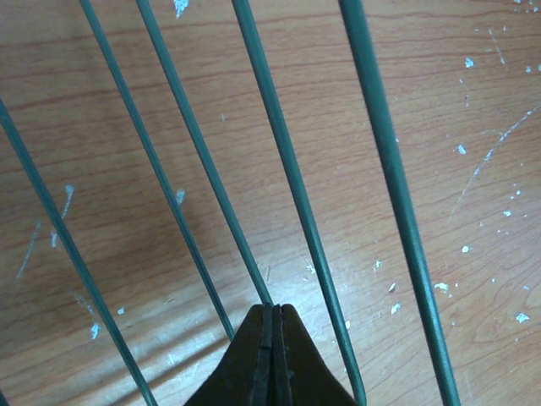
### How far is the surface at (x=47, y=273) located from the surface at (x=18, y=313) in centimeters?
about 1.4 cm

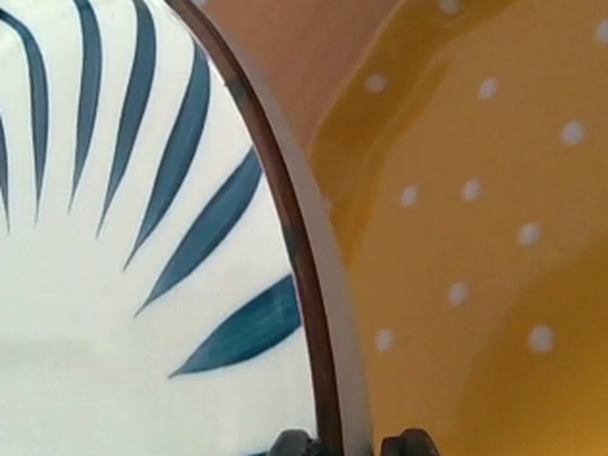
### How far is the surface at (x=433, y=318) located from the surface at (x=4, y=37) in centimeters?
about 13.3 cm

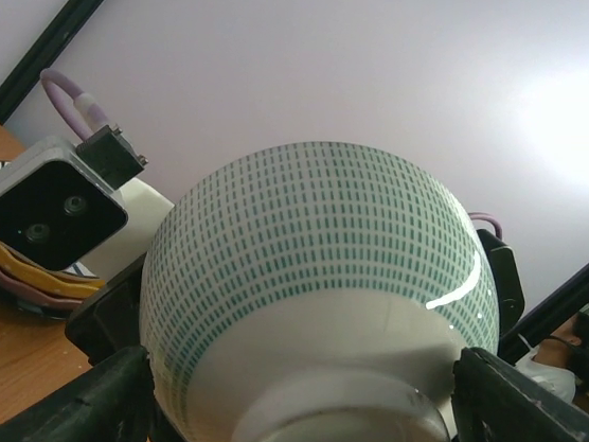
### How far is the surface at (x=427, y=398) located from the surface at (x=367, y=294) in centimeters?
about 2.7 cm

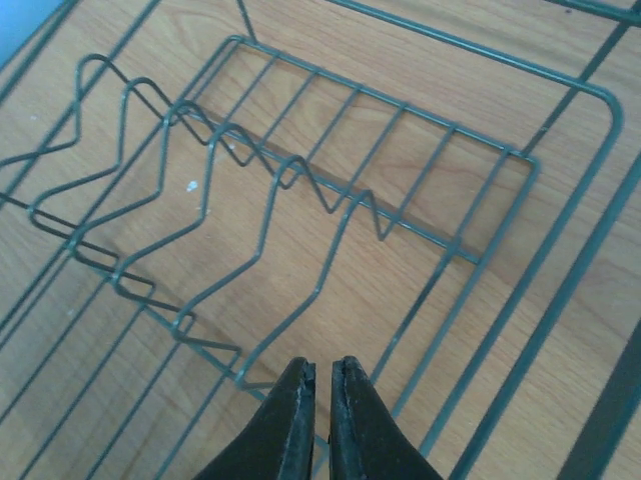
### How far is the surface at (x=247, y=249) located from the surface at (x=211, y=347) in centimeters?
about 5.6 cm

